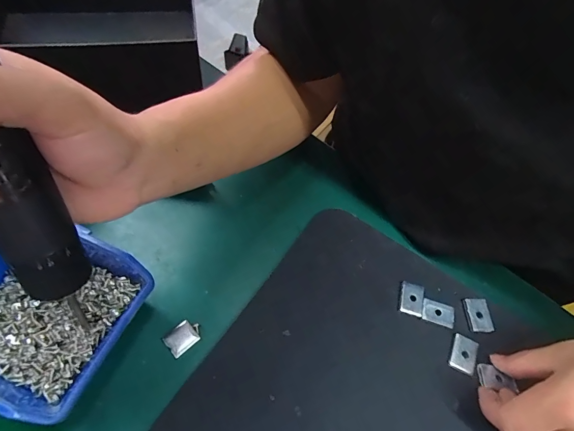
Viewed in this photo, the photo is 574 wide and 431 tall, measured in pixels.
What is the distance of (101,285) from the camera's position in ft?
0.90

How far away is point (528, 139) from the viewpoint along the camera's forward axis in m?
0.20

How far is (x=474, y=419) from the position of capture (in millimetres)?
280

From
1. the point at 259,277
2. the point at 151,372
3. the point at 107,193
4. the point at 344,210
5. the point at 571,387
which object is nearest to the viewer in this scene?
the point at 107,193

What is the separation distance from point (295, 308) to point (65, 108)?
0.747ft

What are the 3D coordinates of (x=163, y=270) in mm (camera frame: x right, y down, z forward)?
(-111, 49, 319)

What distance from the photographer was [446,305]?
0.32 m

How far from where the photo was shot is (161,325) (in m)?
0.29

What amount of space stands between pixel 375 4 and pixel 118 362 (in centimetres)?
30.9

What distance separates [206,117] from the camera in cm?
24.8

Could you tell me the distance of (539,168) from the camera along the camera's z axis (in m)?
0.22

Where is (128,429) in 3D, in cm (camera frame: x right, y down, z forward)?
(-11.1, 15.0, 25.1)

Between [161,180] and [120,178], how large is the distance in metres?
0.03

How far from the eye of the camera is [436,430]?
27.3 centimetres

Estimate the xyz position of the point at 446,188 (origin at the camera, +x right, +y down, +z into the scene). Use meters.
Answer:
(0.121, -0.020, 0.272)

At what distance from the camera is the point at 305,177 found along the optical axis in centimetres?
36.7

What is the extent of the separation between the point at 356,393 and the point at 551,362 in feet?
0.47

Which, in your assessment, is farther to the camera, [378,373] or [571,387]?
[378,373]

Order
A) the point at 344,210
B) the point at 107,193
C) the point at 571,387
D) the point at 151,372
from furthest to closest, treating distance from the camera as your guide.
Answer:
the point at 344,210 > the point at 151,372 > the point at 571,387 > the point at 107,193

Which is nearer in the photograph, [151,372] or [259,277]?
[151,372]

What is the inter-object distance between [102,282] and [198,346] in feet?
0.29

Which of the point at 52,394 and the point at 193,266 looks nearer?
the point at 52,394

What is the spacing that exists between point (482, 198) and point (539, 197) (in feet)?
0.11
